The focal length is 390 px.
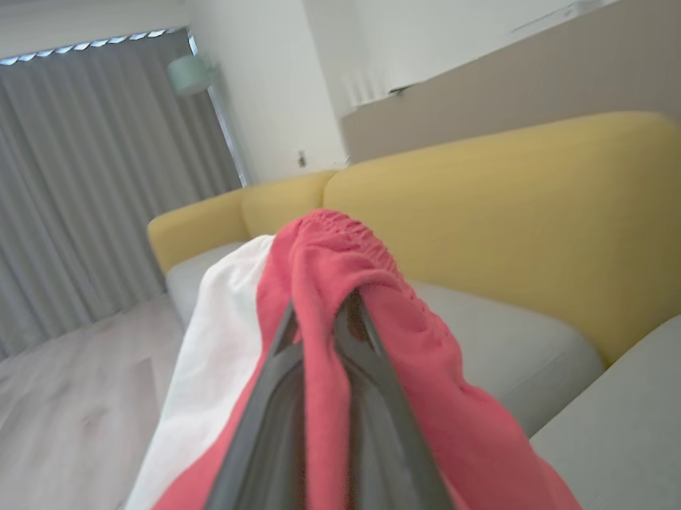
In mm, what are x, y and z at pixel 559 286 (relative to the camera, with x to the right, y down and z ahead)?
(436, 64, 785)

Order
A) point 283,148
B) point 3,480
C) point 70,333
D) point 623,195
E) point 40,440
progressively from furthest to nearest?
point 70,333 → point 283,148 → point 40,440 → point 3,480 → point 623,195

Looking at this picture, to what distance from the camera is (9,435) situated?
1.594m

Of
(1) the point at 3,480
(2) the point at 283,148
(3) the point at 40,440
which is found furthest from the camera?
(2) the point at 283,148

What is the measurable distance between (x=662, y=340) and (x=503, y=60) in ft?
2.649

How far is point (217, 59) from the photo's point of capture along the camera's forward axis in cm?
284.2

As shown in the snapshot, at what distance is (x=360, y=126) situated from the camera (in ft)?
5.582

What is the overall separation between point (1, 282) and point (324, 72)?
2.782 m

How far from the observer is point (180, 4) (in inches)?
118.62

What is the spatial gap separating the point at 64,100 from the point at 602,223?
136.43 inches

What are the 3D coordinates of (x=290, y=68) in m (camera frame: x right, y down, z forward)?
(-0.259, -0.967, 2.006)

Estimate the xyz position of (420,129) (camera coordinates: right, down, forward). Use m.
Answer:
(0.284, -0.450, 1.409)

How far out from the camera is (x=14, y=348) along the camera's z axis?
8.997 ft

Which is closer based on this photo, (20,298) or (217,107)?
(20,298)

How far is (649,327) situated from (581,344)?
0.127m

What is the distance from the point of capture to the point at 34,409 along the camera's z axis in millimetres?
1775

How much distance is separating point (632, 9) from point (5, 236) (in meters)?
3.598

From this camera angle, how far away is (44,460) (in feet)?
4.447

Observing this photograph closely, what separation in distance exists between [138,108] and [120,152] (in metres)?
0.379

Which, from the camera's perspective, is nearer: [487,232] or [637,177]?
[637,177]

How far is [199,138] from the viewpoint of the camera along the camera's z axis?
3.279 metres

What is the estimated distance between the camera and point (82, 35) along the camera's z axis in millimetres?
2726

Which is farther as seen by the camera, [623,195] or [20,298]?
[20,298]
